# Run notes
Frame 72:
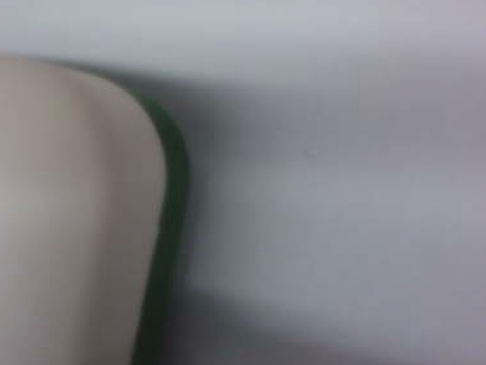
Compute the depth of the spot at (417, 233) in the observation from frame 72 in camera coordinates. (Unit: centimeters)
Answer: 13.9
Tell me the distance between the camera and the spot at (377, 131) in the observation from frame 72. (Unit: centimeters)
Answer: 14.1
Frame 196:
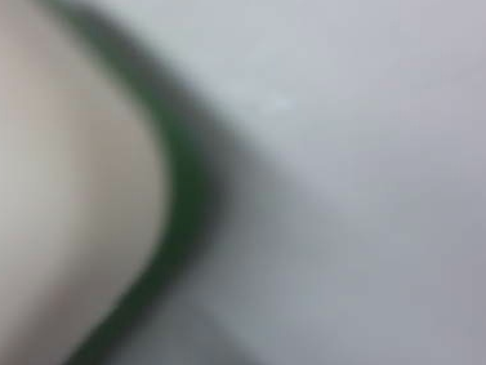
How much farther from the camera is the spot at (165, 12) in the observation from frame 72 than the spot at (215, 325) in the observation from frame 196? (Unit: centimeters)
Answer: 2.4
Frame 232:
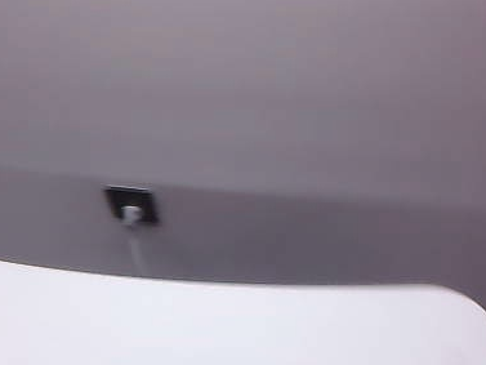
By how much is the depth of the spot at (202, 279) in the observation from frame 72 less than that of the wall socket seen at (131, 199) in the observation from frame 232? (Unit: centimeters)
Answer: 85.5
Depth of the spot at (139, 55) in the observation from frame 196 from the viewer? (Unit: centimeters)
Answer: 13.8
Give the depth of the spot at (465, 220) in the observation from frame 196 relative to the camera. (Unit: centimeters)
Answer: 11.4
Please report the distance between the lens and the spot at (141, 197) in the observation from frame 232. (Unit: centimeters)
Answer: 100.3
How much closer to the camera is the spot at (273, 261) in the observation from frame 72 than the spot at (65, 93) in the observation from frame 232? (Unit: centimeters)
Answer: 71.6
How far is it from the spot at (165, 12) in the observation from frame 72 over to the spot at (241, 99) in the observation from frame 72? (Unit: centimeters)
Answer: 3.2
